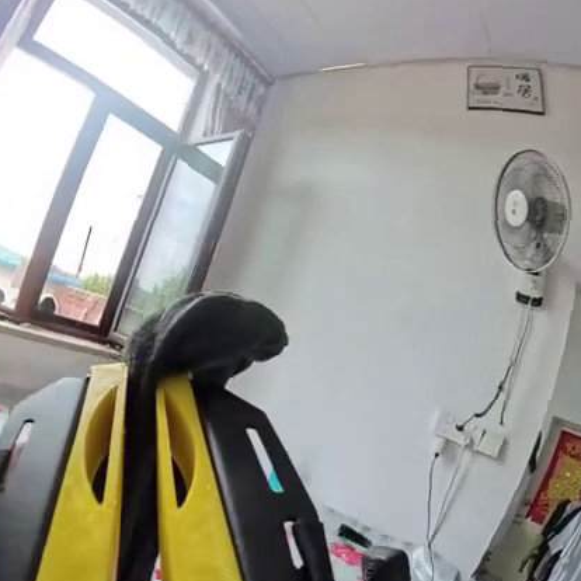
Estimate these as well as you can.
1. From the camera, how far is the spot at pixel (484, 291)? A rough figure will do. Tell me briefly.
Somewhere near 206 cm.
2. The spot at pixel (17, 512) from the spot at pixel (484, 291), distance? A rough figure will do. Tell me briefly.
approx 229 cm
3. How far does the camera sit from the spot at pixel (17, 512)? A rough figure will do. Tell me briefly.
Depth: 5 cm.
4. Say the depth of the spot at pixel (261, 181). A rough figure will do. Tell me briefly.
280 cm, roughly.
